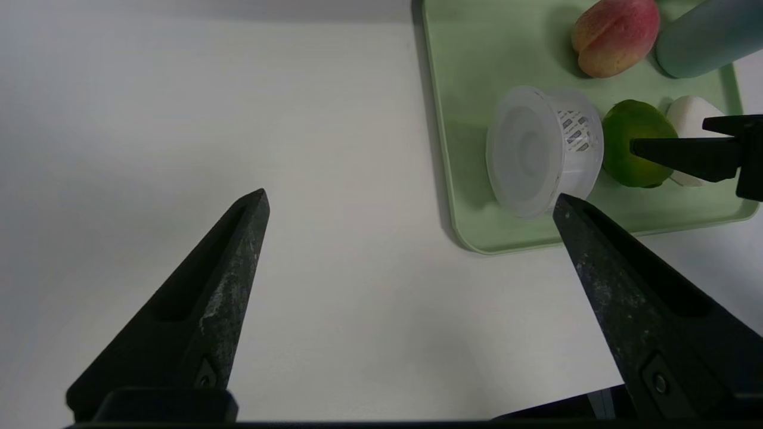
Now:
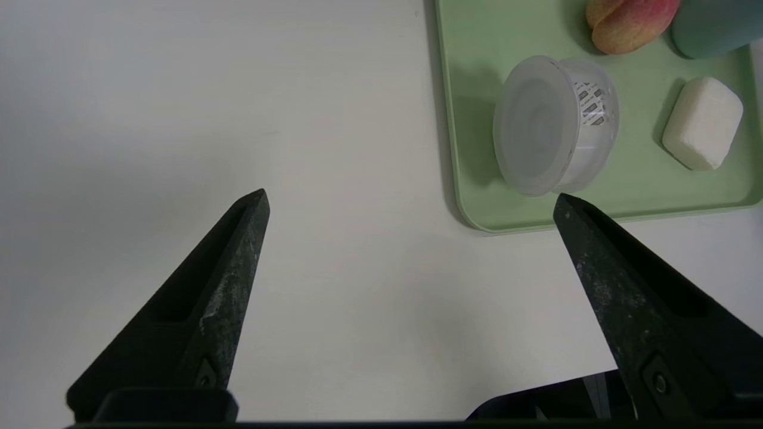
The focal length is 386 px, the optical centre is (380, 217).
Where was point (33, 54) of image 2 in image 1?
[50, 100]
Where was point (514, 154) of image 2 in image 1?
[506, 178]
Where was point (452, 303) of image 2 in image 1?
[451, 324]
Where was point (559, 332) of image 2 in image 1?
[558, 350]
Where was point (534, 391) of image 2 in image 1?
[536, 409]
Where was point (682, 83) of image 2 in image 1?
[669, 102]
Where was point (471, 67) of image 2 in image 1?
[462, 95]
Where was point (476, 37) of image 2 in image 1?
[466, 66]
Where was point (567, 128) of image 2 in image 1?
[553, 154]
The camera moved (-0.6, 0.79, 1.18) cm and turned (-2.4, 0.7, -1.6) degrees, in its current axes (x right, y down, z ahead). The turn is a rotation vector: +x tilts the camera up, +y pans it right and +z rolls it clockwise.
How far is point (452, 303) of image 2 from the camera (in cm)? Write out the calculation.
In image 1: (451, 324)
Lens distortion: small
With the camera's turn undone = (451, 324) rotated by (2.4, -0.7, 1.6) degrees = (443, 308)
Disparity in x = 443 - 452 = -9 px, too small to triangulate
Depth ≈ 32.6 cm
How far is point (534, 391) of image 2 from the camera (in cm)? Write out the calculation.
In image 1: (536, 409)
Lens distortion: small
With the camera's turn undone = (536, 409) rotated by (2.4, -0.7, 1.6) degrees = (522, 392)
Disparity in x = 522 - 534 = -12 px
Pixels from centre = 522 - 380 = 142 px
Depth = (focal length × move right - pixels from centre × move ahead) / disparity = (386 × (-0.6) - 142 × 1.18) / (-12) = (-231.6 - 167.56) / (-12) = -399.16 / (-12) = 33.3 cm
